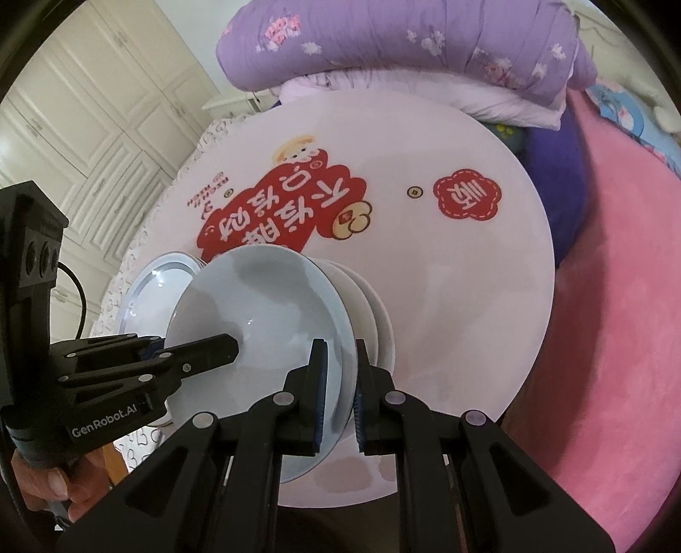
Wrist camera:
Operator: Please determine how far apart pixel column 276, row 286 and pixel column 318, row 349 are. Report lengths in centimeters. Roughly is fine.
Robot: 6 cm
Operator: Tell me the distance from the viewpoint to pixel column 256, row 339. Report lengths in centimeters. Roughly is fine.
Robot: 17 cm
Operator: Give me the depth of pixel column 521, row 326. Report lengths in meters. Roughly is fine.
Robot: 0.17 m
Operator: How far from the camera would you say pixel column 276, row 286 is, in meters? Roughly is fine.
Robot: 0.16 m
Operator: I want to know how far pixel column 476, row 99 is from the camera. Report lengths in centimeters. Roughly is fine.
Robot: 43 cm
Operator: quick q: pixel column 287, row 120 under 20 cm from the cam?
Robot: nope
